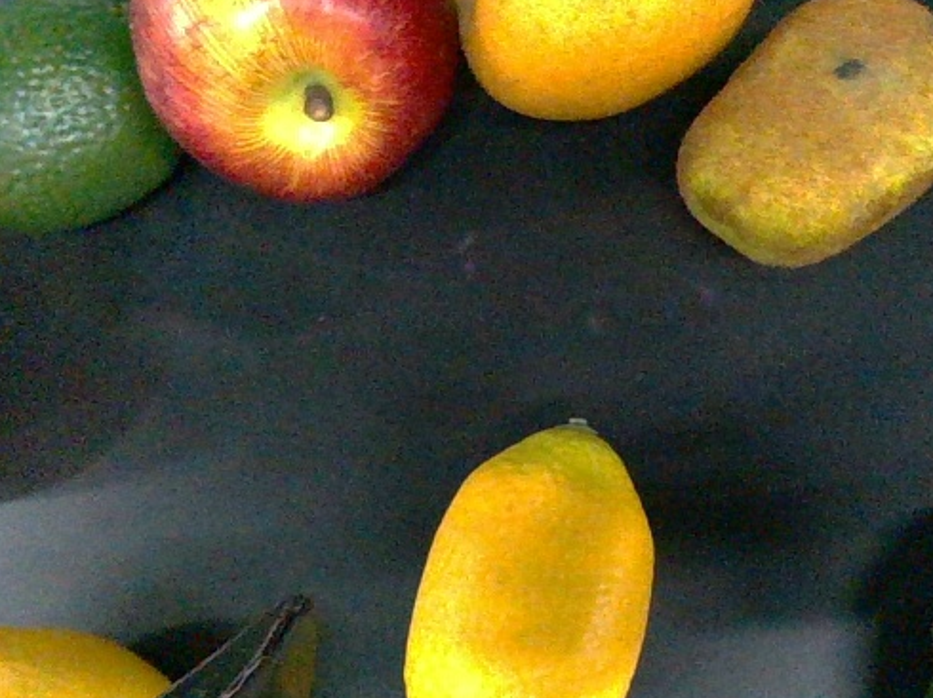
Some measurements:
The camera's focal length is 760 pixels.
Input: Figure out the distance from the fingertips to the dark green fruit @ 56,105.
A. 81 mm
B. 207 mm
C. 129 mm
Output: B. 207 mm
Input: Could you tell me the side and height adjustment to line the gripper up with the red apple?
A. 70 mm left; 56 mm down
B. 70 mm right; 56 mm down
C. 70 mm right; 56 mm up
D. 70 mm left; 56 mm up
Output: D. 70 mm left; 56 mm up
Input: how far sideways is the yellow-brown fruit @ 823,122 from the tool tip
A. 53 mm left
B. 53 mm right
Output: B. 53 mm right
Input: Tell me the distance from the viewpoint to the yellow-brown fruit @ 823,122.
A. 828 mm
B. 380 mm
C. 174 mm
D. 1802 mm
Output: C. 174 mm
Input: Please tell me if, in the camera image, the end effector must shift up or down to be aimed at the yellow-brown fruit @ 823,122.
A. up
B. down
Output: A. up
Input: gripper axis vs the lemon: inside 50 mm?
A. No
B. Yes
Output: B. Yes
